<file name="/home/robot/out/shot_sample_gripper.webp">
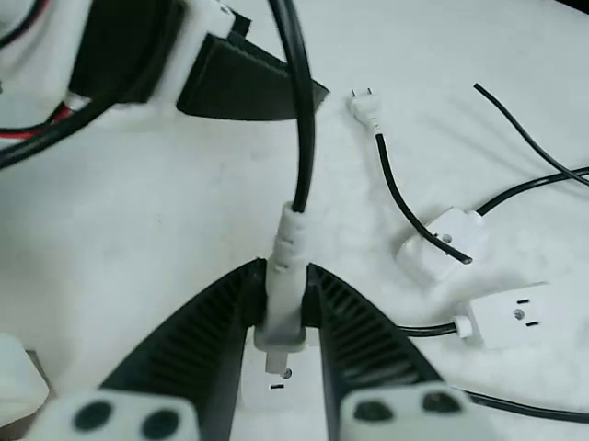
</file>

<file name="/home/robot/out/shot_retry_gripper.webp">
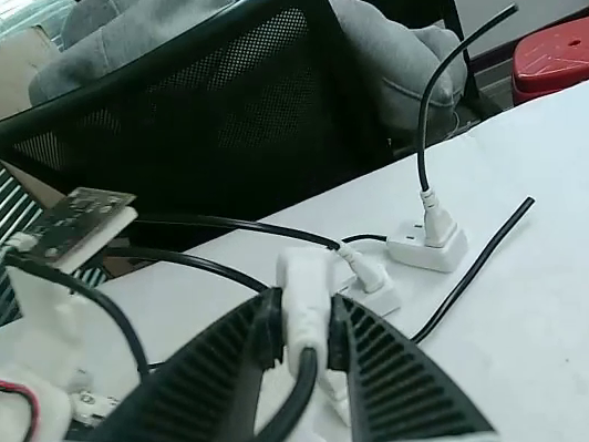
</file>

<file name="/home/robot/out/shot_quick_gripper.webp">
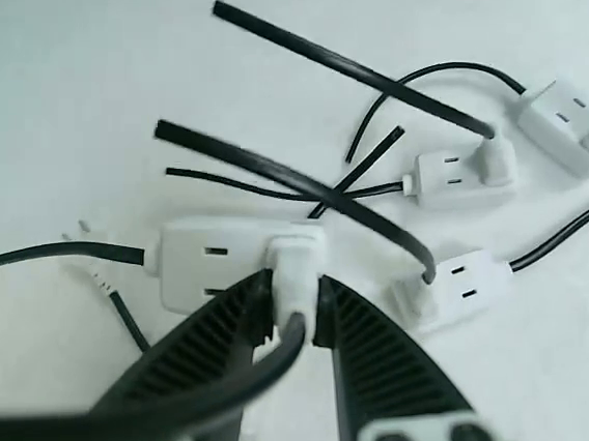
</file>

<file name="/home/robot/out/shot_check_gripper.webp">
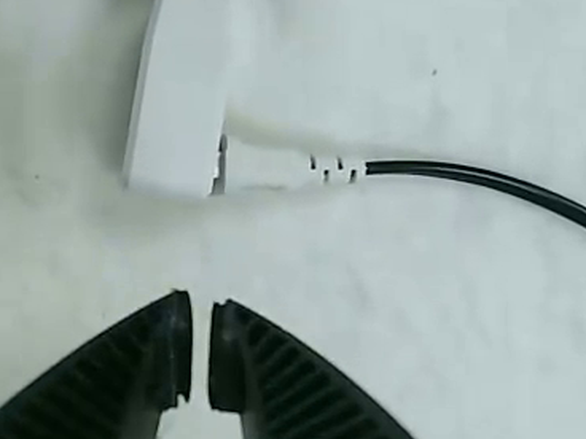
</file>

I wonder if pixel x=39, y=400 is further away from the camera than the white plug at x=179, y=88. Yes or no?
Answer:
No.
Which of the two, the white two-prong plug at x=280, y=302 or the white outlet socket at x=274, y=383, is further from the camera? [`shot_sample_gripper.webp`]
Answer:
The white outlet socket.
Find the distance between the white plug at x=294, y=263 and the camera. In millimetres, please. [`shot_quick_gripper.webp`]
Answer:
136mm.
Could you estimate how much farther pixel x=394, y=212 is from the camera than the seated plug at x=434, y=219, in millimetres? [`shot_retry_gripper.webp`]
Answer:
91mm.
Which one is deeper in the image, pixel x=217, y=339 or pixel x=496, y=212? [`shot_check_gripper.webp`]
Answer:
Pixel x=496, y=212.
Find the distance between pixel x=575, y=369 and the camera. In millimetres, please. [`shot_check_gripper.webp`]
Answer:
212mm.
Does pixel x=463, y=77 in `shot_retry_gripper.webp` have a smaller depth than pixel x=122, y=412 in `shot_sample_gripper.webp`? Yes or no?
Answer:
No.
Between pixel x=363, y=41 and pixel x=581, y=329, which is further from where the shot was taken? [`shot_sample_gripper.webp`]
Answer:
Pixel x=363, y=41.
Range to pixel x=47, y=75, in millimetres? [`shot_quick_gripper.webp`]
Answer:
352mm.
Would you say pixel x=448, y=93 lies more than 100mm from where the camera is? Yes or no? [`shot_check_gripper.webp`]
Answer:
Yes.
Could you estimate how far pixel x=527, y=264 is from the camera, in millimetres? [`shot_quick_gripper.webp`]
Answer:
237mm.
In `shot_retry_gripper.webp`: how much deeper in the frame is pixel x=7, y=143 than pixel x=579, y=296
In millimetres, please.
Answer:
324mm.
